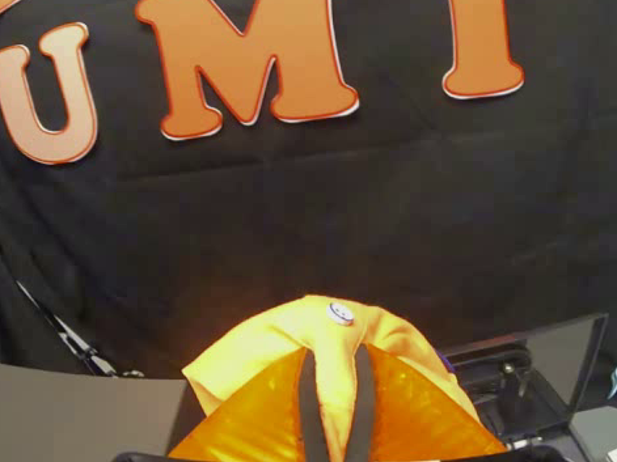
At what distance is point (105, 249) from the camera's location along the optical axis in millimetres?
915

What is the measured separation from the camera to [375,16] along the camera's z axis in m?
0.64

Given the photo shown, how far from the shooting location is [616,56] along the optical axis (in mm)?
642

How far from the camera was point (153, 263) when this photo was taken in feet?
3.04

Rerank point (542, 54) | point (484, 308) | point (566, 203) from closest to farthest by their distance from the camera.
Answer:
point (542, 54)
point (566, 203)
point (484, 308)

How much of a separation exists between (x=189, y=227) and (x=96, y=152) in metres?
0.27

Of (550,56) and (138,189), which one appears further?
(138,189)

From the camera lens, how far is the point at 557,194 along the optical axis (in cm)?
80.3

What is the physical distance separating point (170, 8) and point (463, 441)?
805mm

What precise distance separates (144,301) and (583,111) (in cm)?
113.5

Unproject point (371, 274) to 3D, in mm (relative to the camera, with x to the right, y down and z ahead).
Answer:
(134, 110, 907)

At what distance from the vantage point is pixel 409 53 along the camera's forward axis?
67.5 centimetres

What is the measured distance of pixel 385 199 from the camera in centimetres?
82.1

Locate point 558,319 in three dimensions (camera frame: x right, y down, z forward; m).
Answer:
(0.664, 0.306, 0.980)

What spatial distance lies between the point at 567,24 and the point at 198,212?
881 millimetres

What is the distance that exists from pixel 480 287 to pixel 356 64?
633 mm

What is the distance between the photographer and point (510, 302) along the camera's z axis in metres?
0.95

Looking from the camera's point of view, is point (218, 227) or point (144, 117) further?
point (218, 227)

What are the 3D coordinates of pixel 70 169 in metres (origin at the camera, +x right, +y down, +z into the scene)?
(-0.524, -0.133, 0.808)

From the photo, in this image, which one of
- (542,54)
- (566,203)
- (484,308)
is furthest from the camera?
(484,308)

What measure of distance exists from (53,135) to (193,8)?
43.0 centimetres

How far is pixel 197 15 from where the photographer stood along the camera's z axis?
641 mm

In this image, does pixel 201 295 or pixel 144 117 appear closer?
pixel 144 117
